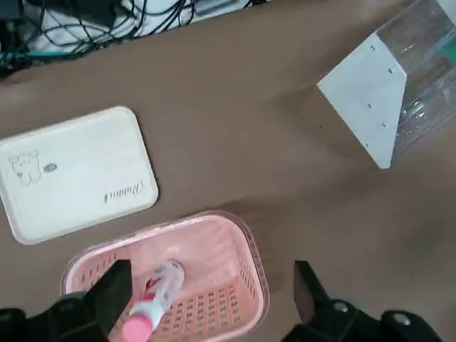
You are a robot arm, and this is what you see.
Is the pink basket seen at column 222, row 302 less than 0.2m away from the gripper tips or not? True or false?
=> False
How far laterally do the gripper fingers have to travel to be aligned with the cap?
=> Left: 0.117m
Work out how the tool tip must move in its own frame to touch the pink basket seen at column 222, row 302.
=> Left: 0.010m, down: 0.233m and forward: 0.334m
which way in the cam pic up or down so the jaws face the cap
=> Down
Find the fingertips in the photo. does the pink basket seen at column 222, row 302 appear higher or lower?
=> Lower
